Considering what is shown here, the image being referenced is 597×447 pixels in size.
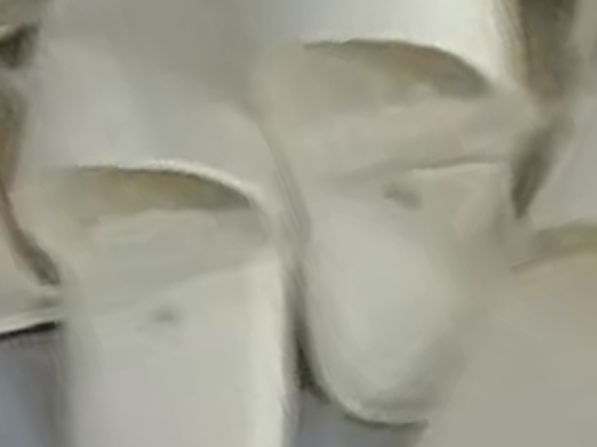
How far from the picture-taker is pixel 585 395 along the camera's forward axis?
565 mm

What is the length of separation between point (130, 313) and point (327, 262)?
0.271ft

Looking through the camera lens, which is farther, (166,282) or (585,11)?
(585,11)

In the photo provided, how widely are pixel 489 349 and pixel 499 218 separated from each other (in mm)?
51

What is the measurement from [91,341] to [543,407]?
0.177 metres

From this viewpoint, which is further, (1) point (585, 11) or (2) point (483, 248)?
(1) point (585, 11)

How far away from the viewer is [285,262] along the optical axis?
24.06 inches

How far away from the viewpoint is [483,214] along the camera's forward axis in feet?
1.947

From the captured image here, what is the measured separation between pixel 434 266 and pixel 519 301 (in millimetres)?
36

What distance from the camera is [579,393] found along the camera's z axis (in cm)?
56.6

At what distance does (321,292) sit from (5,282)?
12.7cm

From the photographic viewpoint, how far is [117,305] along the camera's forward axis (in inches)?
23.57

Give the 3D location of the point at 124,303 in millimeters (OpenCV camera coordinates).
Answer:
(-69, 31, 598)

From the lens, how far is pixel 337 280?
24.10 inches

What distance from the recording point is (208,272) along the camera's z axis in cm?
59.4

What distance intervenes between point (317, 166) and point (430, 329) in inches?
3.27

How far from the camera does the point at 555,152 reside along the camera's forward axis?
604 mm

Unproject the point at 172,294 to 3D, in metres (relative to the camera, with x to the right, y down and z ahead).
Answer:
(-0.049, 0.028, 0.592)

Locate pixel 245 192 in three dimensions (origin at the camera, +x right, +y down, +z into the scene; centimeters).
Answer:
(-2.1, -1.2, 59.5)

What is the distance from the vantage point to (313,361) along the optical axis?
613 mm
